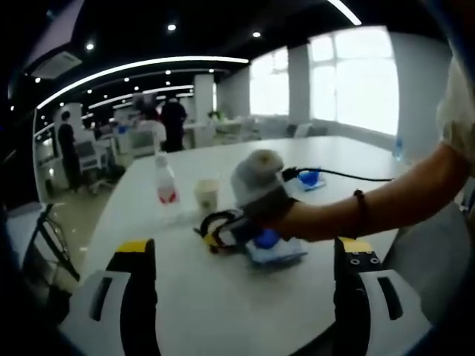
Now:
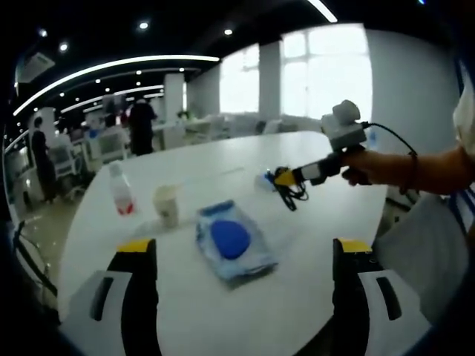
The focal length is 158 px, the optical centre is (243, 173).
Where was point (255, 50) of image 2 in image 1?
[284, 53]
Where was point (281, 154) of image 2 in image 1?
[312, 157]
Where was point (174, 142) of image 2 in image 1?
[204, 142]
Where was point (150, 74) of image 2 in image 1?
[179, 74]
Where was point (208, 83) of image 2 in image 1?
[238, 85]
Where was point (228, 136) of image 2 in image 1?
[259, 138]
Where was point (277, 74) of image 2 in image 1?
[307, 78]
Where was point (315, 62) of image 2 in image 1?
[342, 66]
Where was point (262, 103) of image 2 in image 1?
[292, 106]
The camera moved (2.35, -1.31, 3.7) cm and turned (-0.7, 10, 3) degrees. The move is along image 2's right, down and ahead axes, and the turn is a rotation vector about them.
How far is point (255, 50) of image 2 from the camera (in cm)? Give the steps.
Same point in image 1: (284, 53)
Lens distortion: too large to triangulate
Depth ≈ 281.9 cm
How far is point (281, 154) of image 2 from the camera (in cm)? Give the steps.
Same point in image 1: (312, 157)
Lens distortion: small
Without the rotation = (312, 157) rotated by (0.7, -10, -3) degrees = (280, 153)
Shift in x = 280 - 281 = -1 px, too small to triangulate
Depth ≈ 90.5 cm
